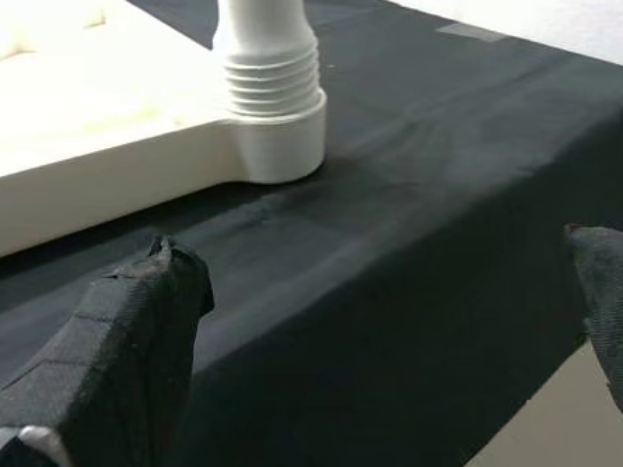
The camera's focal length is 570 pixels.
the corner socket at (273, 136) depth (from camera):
26.2 centimeters
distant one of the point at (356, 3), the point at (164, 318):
the point at (356, 3)
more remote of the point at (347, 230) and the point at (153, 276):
the point at (347, 230)
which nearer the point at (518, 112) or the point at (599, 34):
the point at (518, 112)
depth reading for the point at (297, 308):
21.2 centimeters
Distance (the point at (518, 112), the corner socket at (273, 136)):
18.3 centimeters
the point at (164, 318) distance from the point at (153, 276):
0.6 centimeters
